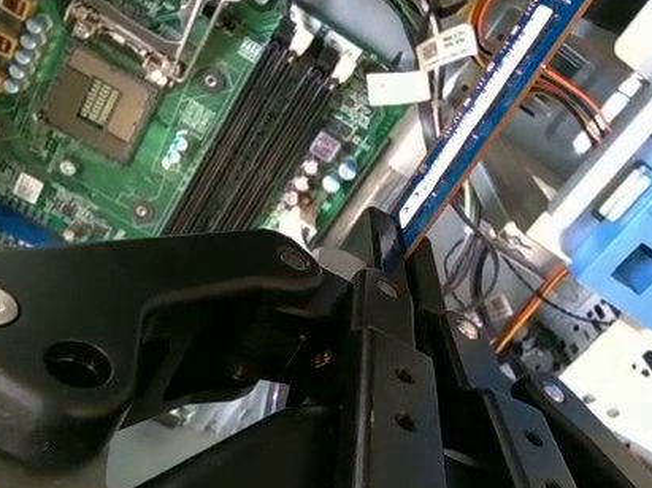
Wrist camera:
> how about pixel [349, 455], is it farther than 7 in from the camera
Nope
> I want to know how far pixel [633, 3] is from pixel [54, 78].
About 24.2 cm, straight-line.
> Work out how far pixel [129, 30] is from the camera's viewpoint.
The camera is 27.4 cm from pixel [129, 30].
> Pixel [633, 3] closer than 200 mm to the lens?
Yep
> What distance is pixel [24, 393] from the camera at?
Around 6.4 cm.
